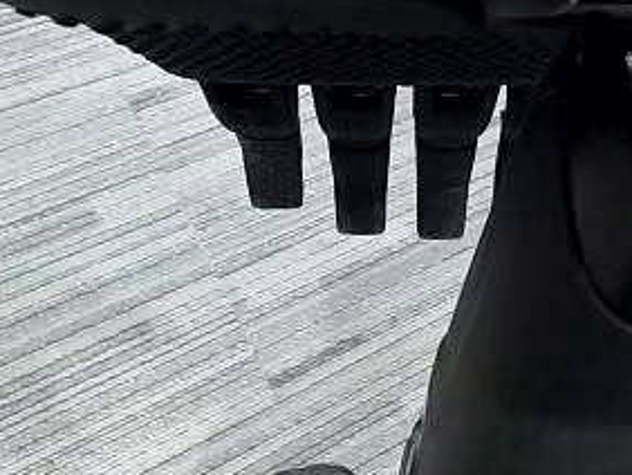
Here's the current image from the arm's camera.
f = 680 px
Input: Looking at this photo, what's the depth of point <379, 328>? A rough figure will do. Say it as you would aloud.
Output: Five hundred ninety-nine millimetres
Input: Tell me the distance between the camera and point <299, 283>. A rough figure will do. Say it as you would aloud.
Output: Five hundred ninety-nine millimetres
Input: Where along the depth axis is point <458, 59>, counting from the camera? A rough figure will do. Say it as you would aloud.
Output: Seventy-seven millimetres
Input: what is distance of point <505, 368> to the camera
A rough figure will do. Say it as you would aloud.
Output: Sixty-eight millimetres
Input: If I'm looking through this camera, how far away is point <5, 193>? A rough figure will do. Say it as you would aloud.
Output: Five hundred ninety millimetres
Input: I want to know how far point <628, 469> is from the camera. A rough figure will do. Say it as you would aloud.
Output: Sixty-five millimetres
Input: Camera distance of point <249, 231>? A rough figure will do. Say it as you would aloud.
Output: Six hundred two millimetres
Input: Now find how far point <299, 283> is from point <379, 328>. A rough figure will do. Say it as you would aloud.
Output: Eighty-one millimetres
